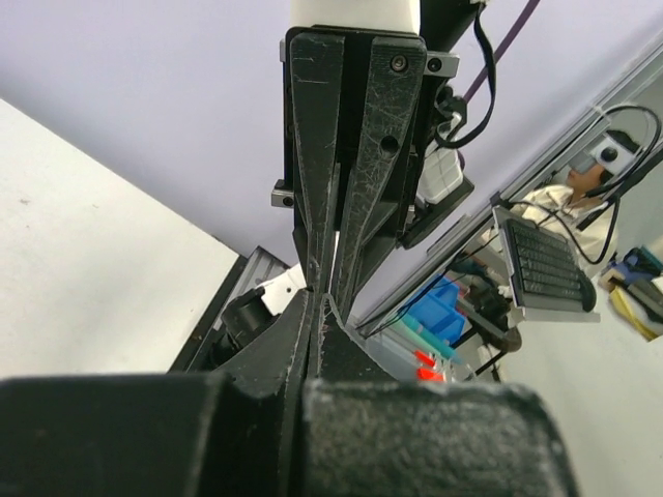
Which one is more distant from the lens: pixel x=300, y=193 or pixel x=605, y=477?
pixel x=605, y=477

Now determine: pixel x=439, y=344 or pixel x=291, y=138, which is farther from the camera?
pixel x=439, y=344

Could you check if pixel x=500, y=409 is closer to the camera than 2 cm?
Nope.

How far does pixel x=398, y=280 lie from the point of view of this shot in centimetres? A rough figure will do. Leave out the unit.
85

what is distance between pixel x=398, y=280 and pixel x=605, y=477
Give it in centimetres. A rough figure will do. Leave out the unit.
190

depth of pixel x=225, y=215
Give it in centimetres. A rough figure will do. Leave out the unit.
84

